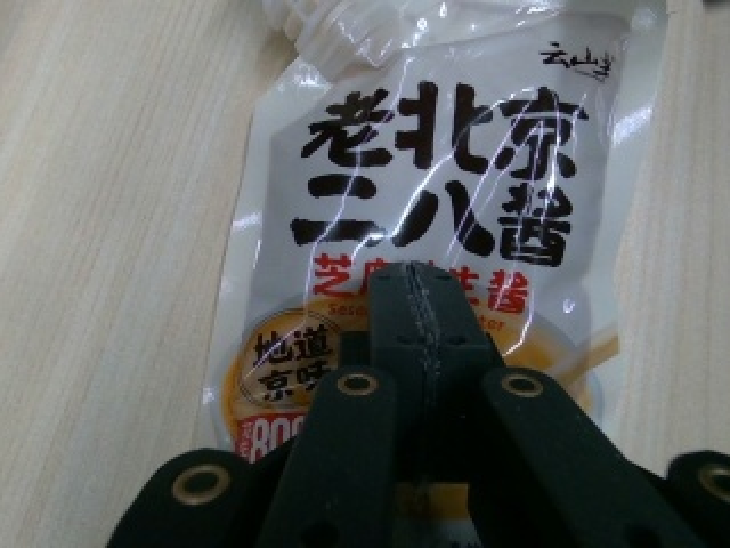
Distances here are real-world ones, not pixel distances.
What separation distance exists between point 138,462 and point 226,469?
59 millimetres

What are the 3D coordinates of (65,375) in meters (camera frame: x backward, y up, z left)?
(-0.108, -0.022, 0.066)

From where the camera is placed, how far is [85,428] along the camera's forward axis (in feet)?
0.347

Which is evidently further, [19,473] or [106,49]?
[106,49]

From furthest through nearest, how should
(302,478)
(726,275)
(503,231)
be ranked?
(726,275)
(503,231)
(302,478)

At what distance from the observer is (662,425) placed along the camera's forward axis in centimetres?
11.2

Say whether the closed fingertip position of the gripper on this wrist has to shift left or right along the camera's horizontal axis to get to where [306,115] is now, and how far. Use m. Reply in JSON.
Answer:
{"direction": "left", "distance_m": 0.023}

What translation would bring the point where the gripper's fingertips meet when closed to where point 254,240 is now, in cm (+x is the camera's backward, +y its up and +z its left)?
(0.0, 1.5, 3.5)

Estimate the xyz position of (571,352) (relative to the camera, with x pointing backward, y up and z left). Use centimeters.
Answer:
(-10.2, -1.6, -4.3)

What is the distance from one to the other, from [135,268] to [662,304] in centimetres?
12.5

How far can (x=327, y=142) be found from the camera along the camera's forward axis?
10.6 cm

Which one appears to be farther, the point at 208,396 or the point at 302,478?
the point at 208,396

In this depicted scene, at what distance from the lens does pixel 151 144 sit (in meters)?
0.121

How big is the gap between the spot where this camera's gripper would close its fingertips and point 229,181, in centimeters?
5.3

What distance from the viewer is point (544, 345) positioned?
99mm

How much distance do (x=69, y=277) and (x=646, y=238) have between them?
138 mm

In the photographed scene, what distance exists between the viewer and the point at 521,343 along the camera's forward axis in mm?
95

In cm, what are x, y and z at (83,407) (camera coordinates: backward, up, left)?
(-10.7, -2.9, 6.1)

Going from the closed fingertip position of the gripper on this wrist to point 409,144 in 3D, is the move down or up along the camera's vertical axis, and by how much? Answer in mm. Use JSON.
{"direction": "up", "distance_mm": 34}

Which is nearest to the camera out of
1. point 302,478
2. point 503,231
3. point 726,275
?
point 302,478

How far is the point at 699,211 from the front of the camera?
0.410ft

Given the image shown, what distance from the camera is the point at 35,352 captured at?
0.109 m

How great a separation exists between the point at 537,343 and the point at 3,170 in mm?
128

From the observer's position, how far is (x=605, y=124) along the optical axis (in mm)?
109

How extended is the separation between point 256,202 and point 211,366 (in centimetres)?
3.9

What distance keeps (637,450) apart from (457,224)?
66 mm
